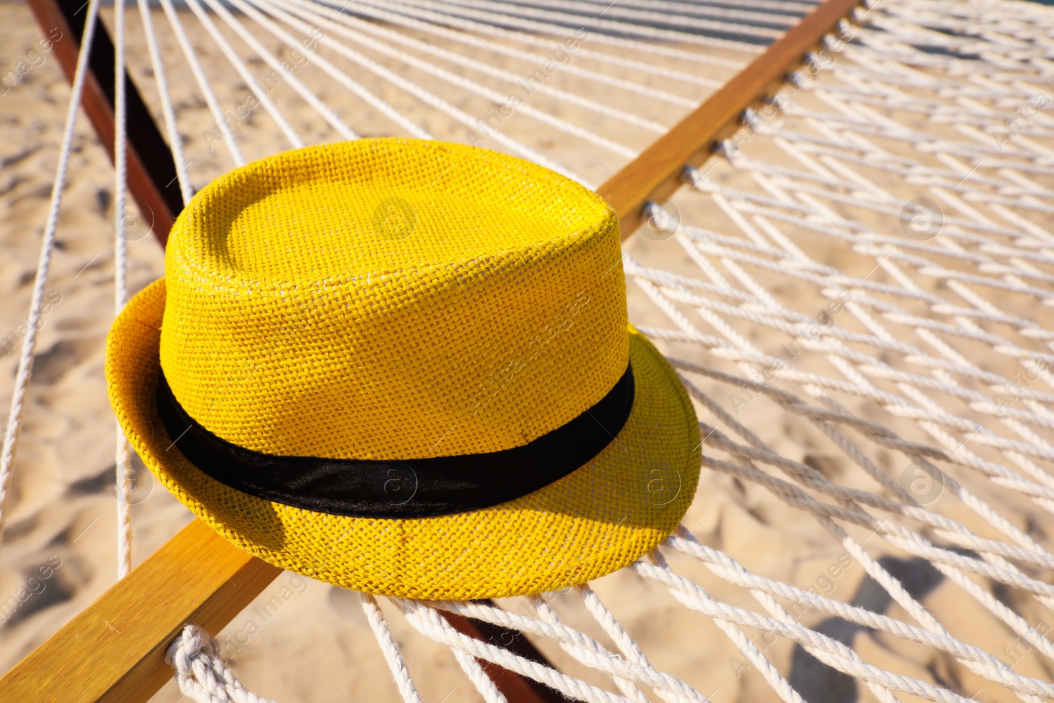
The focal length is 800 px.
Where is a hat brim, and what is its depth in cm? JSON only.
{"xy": [452, 542], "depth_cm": 34.9}
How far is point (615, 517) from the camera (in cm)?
37.6
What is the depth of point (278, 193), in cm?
39.3
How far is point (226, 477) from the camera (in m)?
0.355
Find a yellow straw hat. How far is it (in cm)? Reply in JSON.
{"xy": [406, 375], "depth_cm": 32.6}
